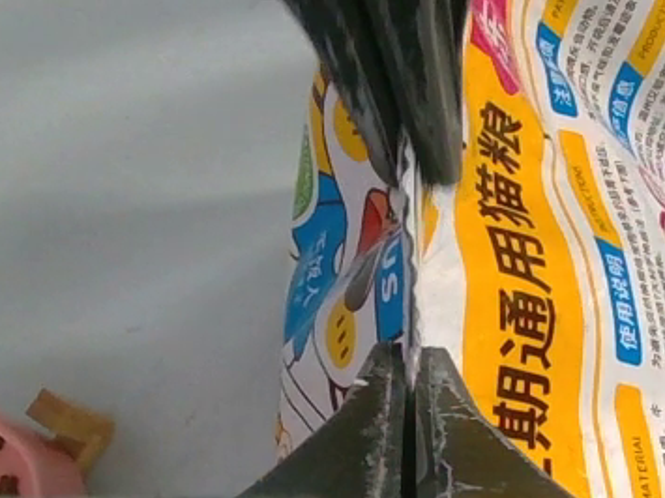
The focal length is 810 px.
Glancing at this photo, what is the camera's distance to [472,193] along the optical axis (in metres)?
0.18

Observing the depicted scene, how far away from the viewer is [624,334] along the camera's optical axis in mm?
186

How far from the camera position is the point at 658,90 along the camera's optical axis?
253 millimetres

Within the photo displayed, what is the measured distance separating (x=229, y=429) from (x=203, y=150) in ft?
0.59

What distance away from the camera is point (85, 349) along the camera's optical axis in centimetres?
48.2

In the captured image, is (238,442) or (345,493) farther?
(238,442)

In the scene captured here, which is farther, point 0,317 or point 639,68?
point 0,317

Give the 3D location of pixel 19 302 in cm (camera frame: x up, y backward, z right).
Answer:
(-3.3, -51.3, -18.8)

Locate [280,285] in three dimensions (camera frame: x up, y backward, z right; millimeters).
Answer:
(-21, -457, -28)

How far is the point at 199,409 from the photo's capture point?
442 mm

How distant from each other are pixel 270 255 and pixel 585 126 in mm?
270

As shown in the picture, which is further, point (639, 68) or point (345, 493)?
point (639, 68)

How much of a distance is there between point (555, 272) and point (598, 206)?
0.04m

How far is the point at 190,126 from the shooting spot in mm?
530

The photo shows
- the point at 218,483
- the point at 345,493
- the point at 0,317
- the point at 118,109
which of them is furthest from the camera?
the point at 118,109

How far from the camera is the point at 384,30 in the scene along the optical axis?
12.9 cm

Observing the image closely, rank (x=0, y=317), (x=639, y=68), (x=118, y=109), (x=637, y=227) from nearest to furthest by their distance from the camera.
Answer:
(x=637, y=227) < (x=639, y=68) < (x=0, y=317) < (x=118, y=109)

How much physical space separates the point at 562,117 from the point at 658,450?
3.65 inches

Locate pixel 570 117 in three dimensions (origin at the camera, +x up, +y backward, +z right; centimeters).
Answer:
(3.7, -22.0, 6.7)

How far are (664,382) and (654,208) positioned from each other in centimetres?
5.9

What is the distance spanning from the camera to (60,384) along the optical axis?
477mm

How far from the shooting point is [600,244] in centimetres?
19.7

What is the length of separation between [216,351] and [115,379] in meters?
0.06
